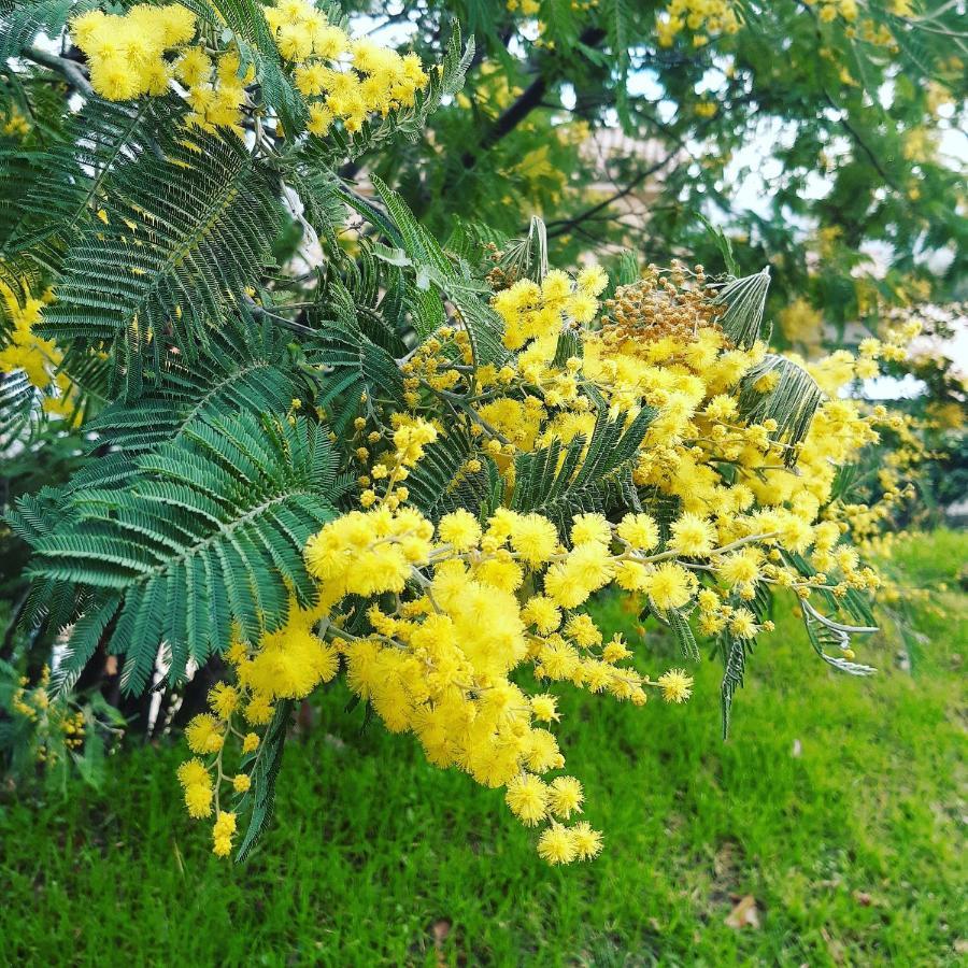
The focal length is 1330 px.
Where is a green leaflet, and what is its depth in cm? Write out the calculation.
Position in the image: (194, 539)
Edge pixels: (48, 587), (332, 465)
Apparent span = sqrt((332 - 48)^2 + (587 - 465)^2) = 309 px
Physical span ≈ 9.4 cm
Depth = focal length * physical span / apparent span = 1330 * 9.4 / 309 = 40.5 cm
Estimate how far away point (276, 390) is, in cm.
48.8
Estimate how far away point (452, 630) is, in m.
0.412
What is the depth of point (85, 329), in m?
0.454
